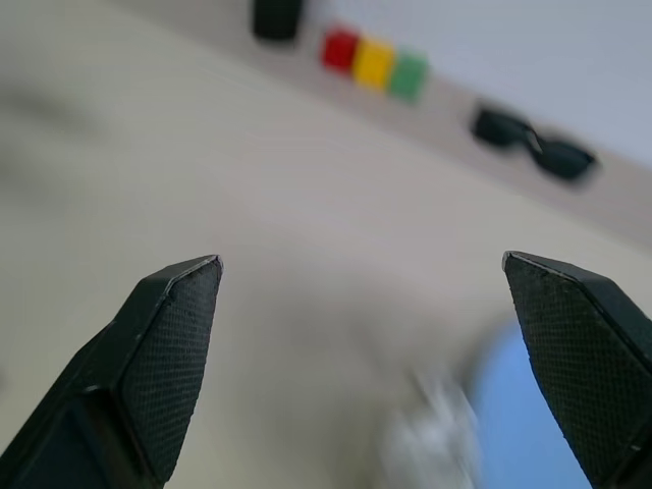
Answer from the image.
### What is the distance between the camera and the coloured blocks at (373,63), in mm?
478 mm

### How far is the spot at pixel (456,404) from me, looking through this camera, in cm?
19.4 cm

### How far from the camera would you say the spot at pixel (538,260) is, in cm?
9.0 cm

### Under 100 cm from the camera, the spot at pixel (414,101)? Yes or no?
Yes

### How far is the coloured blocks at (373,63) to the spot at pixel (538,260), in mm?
447 mm

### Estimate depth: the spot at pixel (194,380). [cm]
8.2 cm

